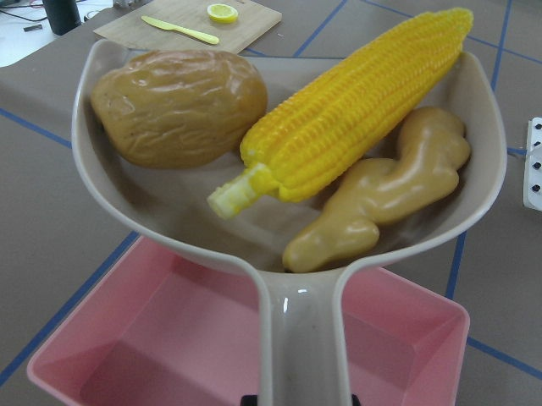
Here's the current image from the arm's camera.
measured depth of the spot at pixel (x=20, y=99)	63.4 cm
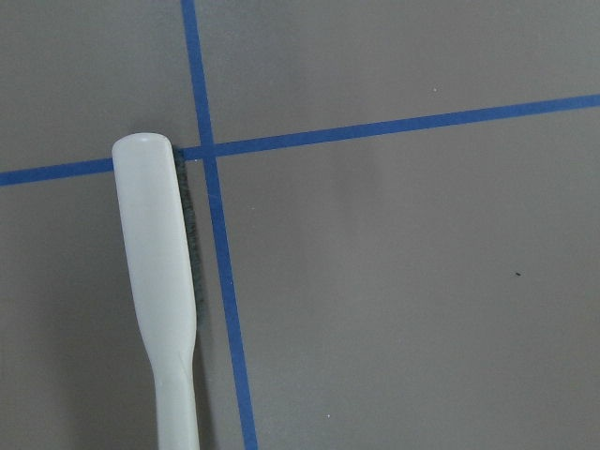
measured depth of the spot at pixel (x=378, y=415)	34.0 cm
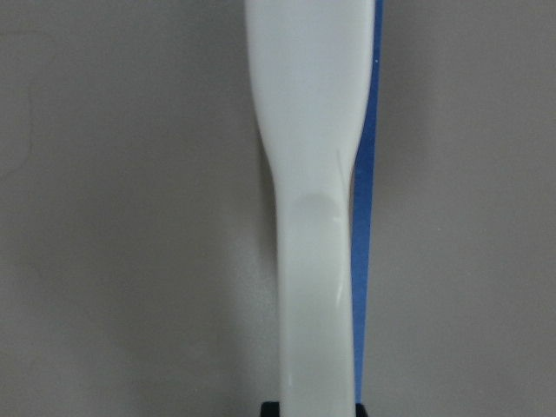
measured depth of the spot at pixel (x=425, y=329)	23.4 cm
